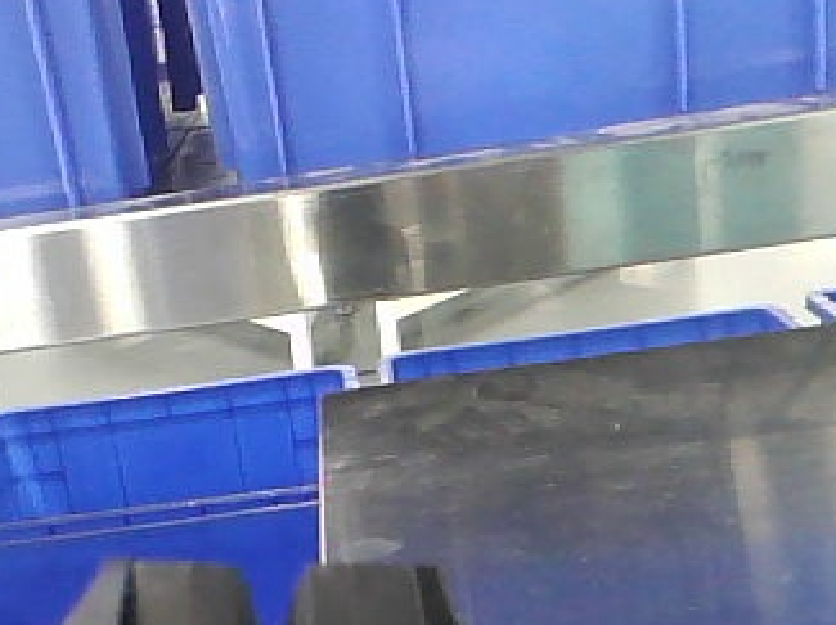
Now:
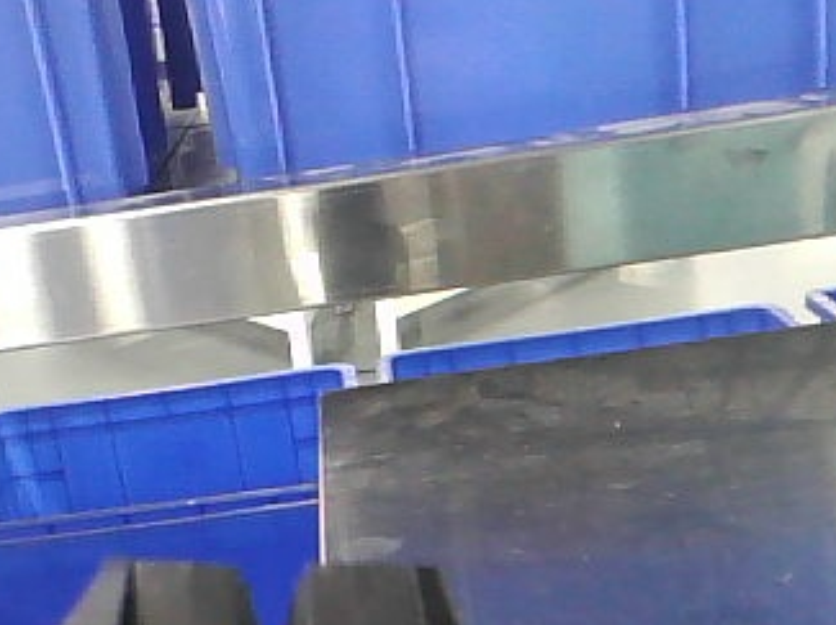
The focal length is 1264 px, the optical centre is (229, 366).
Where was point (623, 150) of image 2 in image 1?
[623, 152]
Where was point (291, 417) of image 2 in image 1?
[292, 419]
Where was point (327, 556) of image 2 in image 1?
[328, 557]
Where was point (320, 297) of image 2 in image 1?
[320, 298]
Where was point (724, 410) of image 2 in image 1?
[723, 411]
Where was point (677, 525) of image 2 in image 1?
[677, 527]
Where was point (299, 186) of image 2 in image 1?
[299, 188]
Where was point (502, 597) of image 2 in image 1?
[502, 599]
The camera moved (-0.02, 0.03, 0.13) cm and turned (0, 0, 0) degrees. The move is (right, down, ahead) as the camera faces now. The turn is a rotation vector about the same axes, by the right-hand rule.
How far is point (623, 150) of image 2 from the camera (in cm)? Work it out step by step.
Same point in image 1: (623, 152)
Lens distortion: small
Corrected for the turn = (623, 152) rotated by (0, 0, 0) degrees = (623, 152)
Parallax in y = 152 - 150 = 2 px, too small to triangulate
Estimated depth ~ 57.0 cm
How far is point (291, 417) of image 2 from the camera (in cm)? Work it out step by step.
Same point in image 1: (292, 419)
Lens distortion: small
Corrected for the turn = (292, 419) rotated by (0, 0, 0) degrees = (292, 419)
Parallax in y = 419 - 417 = 2 px, too small to triangulate
Estimated depth ~ 152.3 cm
